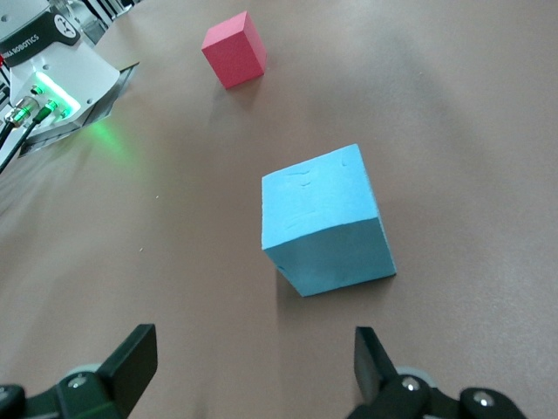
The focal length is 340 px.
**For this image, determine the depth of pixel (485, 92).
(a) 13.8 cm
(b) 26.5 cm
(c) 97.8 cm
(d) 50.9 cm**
b

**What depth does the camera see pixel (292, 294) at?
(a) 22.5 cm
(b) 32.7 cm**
a

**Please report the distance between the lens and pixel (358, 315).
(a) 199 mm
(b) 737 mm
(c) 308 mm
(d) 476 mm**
a

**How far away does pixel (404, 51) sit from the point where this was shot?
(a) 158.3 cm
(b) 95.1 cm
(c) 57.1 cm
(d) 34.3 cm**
d

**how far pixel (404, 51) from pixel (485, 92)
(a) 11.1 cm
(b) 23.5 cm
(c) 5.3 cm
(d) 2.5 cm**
a

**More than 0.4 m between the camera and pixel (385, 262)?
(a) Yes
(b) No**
b

